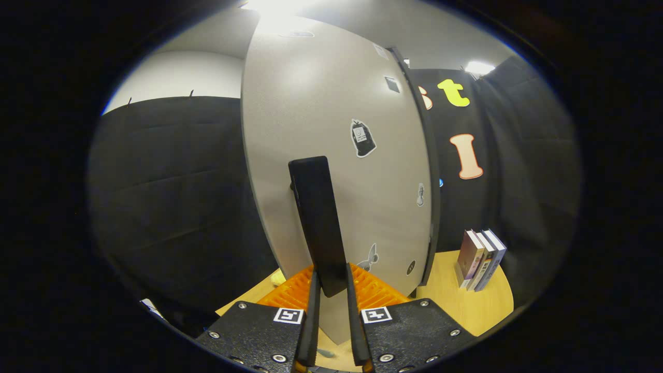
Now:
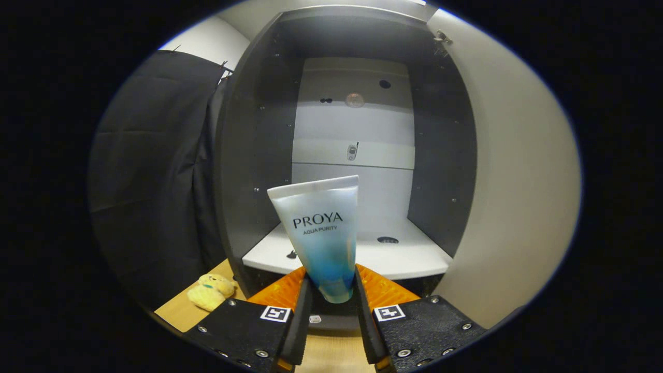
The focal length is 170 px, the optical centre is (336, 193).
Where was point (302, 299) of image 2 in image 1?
on the gripper
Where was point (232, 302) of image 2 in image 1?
on the gripper
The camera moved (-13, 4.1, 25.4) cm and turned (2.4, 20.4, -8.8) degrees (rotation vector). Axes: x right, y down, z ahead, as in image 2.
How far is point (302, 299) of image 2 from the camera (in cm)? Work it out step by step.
Match in image 1: it moves with the camera, so can't triangulate
Depth by eye: about 8.4 cm
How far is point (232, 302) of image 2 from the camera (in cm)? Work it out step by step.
Match in image 1: it moves with the camera, so can't triangulate
Depth by eye: about 6.1 cm
